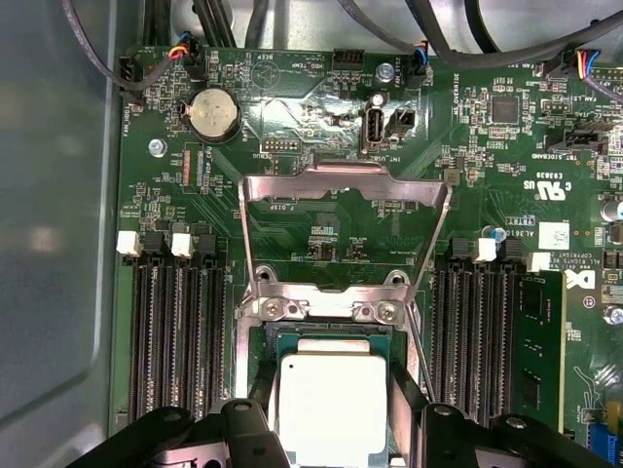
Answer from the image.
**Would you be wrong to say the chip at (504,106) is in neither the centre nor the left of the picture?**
no

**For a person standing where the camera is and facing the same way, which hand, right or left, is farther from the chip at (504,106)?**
left

